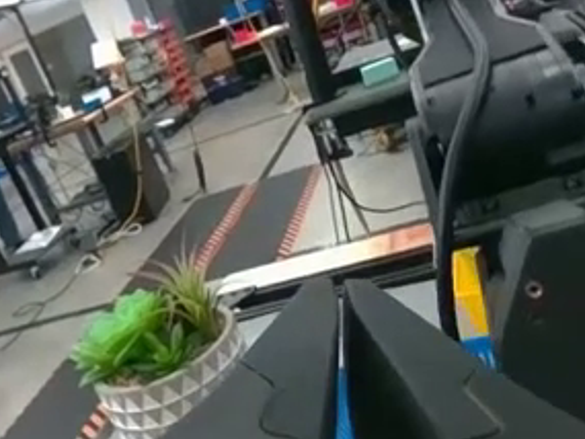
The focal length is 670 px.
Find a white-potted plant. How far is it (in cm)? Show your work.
Pixel: (157, 351)
Opposite edges: (99, 395), (224, 309)
Size in pixels = sqrt((224 - 99)^2 + (395 - 309)^2) = 152 px
Physical size ≈ 12.3 cm
Distance from the camera = focal length * physical size / size in pixels = 670 * 12.3 / 152 = 54.2 cm
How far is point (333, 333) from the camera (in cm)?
8.3
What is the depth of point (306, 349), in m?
0.08
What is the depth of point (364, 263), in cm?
83.8
